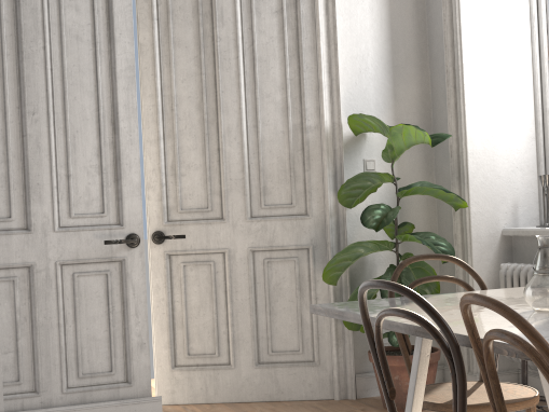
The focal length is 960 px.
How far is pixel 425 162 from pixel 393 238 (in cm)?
56

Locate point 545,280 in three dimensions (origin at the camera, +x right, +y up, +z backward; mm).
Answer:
(779, -216, -2795)

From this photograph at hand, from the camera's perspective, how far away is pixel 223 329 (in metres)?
5.59

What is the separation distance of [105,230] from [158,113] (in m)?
0.86

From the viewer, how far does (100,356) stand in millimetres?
5094

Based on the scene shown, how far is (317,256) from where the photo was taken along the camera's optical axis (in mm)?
5546

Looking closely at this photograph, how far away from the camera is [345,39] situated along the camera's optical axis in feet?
18.4

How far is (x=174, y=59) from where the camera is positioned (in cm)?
560

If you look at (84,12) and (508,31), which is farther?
(508,31)

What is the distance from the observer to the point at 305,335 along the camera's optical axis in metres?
5.57

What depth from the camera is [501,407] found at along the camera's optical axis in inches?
85.4

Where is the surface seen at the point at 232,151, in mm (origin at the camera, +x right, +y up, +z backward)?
(-246, 317, -5568)

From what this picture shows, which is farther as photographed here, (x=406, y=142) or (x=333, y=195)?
(x=333, y=195)

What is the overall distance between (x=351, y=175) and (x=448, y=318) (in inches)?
114

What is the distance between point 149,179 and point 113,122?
21.6 inches

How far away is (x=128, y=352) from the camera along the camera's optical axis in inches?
202

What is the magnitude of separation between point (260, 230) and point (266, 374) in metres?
0.84

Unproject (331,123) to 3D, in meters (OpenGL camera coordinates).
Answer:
(0.33, 0.48, -5.55)

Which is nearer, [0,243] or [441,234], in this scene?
[0,243]

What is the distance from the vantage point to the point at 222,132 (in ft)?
18.2

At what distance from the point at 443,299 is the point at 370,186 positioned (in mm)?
2121
